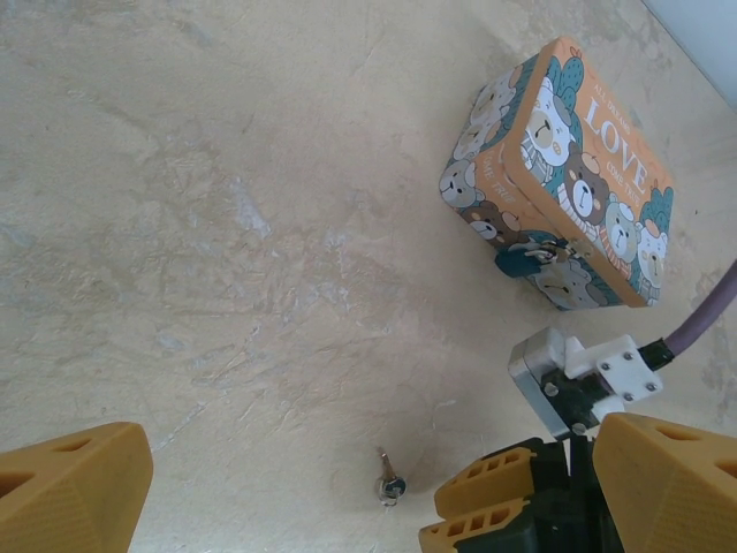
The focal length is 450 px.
Comparing distances from the fingertips to the key at pixel (390,482) and to the dark blue-green padlock at pixel (521,259), the shorter one belongs to the key.
